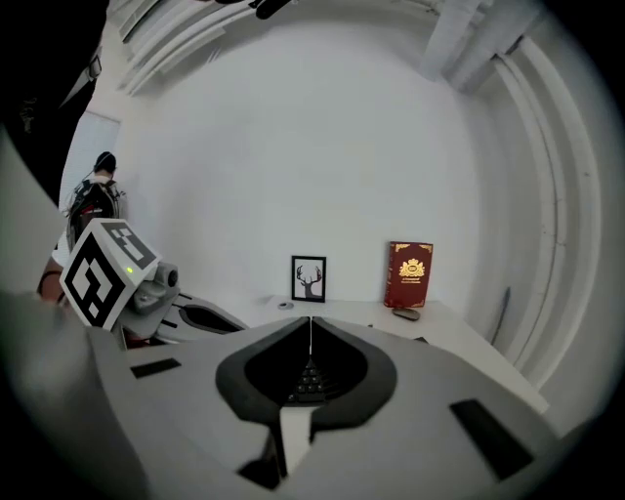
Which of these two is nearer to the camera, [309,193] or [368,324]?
[368,324]

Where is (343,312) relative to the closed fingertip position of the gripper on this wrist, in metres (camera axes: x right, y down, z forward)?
(0.123, 0.208, 0.434)

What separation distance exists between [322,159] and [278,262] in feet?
1.618

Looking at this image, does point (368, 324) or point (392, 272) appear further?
point (392, 272)

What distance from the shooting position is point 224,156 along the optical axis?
0.639 m

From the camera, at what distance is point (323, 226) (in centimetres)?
61.6

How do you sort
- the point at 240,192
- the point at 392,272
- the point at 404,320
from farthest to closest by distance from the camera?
the point at 240,192 > the point at 392,272 > the point at 404,320

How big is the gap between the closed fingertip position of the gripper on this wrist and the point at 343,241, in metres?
0.526

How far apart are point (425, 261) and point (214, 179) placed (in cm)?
107.6

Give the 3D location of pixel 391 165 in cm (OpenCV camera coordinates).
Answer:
(33.2, -34.4, 54.4)

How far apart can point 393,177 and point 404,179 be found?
0.054 m

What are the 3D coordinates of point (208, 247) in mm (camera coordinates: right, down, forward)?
(-573, 9, 709)

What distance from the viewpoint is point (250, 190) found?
641 millimetres

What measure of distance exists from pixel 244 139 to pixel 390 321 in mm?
1038

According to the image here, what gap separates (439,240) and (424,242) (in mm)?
85

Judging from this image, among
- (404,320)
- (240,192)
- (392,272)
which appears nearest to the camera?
(404,320)

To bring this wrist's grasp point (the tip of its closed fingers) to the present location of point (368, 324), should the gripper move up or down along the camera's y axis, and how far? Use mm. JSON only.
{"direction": "down", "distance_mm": 220}

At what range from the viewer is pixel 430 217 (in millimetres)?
541

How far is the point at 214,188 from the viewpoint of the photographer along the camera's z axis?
66.6 centimetres

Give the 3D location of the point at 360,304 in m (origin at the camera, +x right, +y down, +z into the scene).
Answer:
(0.205, 0.252, 0.597)

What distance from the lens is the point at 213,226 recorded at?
2.265 ft

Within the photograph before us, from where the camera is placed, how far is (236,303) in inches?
28.22

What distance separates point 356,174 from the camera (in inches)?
22.46

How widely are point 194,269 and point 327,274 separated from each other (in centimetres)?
78.1

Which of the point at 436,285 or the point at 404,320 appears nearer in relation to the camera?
the point at 404,320

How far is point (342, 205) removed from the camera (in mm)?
595

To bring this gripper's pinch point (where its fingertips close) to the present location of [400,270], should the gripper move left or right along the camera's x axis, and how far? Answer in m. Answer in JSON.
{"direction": "right", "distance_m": 0.357}
